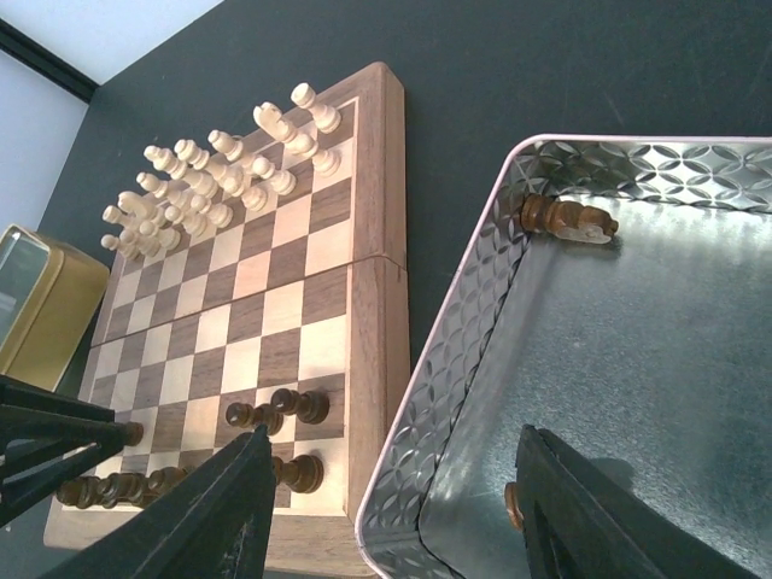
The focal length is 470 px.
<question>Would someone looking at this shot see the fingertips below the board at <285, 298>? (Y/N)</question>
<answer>Y</answer>
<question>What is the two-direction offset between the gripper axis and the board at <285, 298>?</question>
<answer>left by 6.0 cm; down by 4.9 cm</answer>
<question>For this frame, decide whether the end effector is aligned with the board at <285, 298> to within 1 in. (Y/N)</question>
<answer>N</answer>
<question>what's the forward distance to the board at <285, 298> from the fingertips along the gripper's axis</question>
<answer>16.7 cm</answer>
